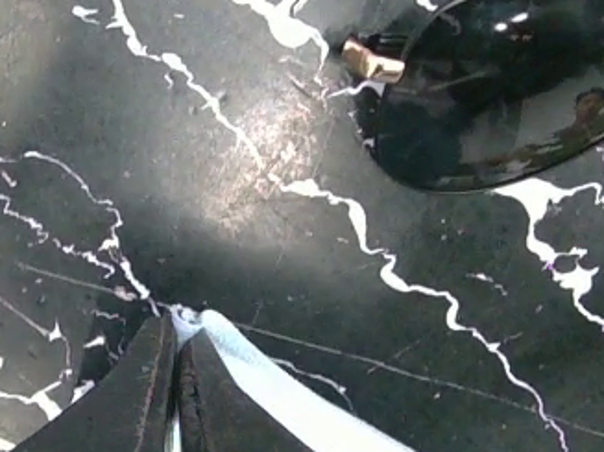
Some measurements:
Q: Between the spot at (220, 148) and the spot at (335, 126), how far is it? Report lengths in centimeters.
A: The distance is about 2.8 centimeters.
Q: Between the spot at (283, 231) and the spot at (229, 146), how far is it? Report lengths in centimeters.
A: The distance is about 2.6 centimeters.
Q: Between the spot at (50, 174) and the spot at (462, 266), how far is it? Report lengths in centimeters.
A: The distance is about 11.0 centimeters.
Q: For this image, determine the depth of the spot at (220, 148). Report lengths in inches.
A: It's about 6.8 inches away.
